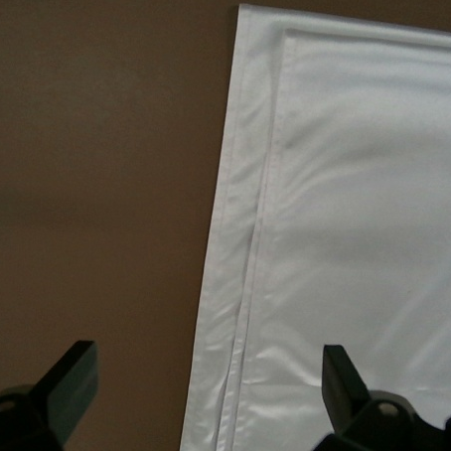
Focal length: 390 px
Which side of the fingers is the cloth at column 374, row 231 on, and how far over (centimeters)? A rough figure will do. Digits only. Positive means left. -15
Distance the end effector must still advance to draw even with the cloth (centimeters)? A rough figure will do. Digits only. 22
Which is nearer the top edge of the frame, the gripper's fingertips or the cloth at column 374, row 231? the cloth at column 374, row 231
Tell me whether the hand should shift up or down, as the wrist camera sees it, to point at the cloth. up
